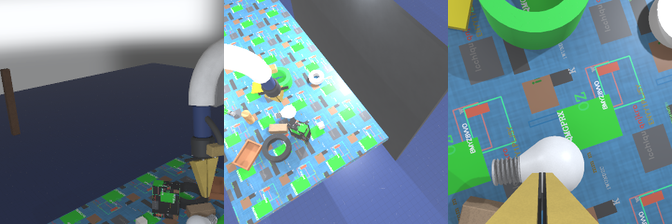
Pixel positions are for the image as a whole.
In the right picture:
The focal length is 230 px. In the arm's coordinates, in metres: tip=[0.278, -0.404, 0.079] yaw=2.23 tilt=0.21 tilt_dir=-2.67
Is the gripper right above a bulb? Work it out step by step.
Bulb: pixel (542, 160)
Spot straight below the gripper: (539, 164)
Offset right in the picture ≈ 0.002 m
Offset up in the picture ≈ 0.003 m
Picture right, in the arm's axes = (cos(yaw), sin(yaw)) = (cos(2.23), sin(2.23)) = (-0.612, 0.790)
Picture up, in the arm's axes = (-sin(yaw), cos(yaw)) = (-0.790, -0.612)
Move = offset right × picture right + offset up × picture up = 0.002 × (-0.612, 0.790) + 0.003 × (-0.790, -0.612) = (-0.004, 0.000) m
Goal = tip + move = (0.278, -0.404) + (-0.004, 0.000) = (0.274, -0.404) m
Distance to move = √((-0.004)² + 0.000²) = 0.004 m
Lined up (within 0.02 m)? 0.004 < 0.02, so yes
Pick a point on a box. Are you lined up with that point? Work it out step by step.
Box: pixel (478, 210)
Spot straight below the gripper: (539, 164)
Offset right in the picture ≈ -0.058 m
Offset up in the picture ≈ -0.047 m
Picture right, in the arm's axes = (cos(yaw), sin(yaw)) = (cos(2.23), sin(2.23)) = (-0.612, 0.790)
Picture up, in the arm's axes = (-sin(yaw), cos(yaw)) = (-0.790, -0.612)
Move = offset right × picture right + offset up × picture up = -0.058 × (-0.612, 0.790) + (-0.047) × (-0.790, -0.612) = (0.073, -0.017) m
Goal = tip + move = (0.278, -0.404) + (0.073, -0.017) = (0.351, -0.421) m
Distance to move = √(0.073² + (-0.017)²) = 0.075 m
Lined up (within 0.02 m)? 0.075 ≥ 0.02, so no
